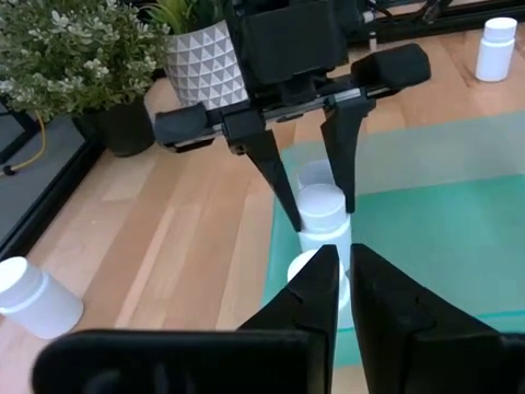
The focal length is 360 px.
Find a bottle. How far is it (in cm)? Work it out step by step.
Pixel: (497, 44)
Edge pixels: (480, 46), (512, 52)
Size in pixels = √((512 - 480)² + (52 - 46)²) = 33 px
Real size ≈ 4.0 cm
Depth = focal length × real size / size in pixels = 360 × 4.0 / 33 = 43.6 cm
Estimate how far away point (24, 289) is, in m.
0.270
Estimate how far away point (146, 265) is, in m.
0.345
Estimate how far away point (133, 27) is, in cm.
41.1
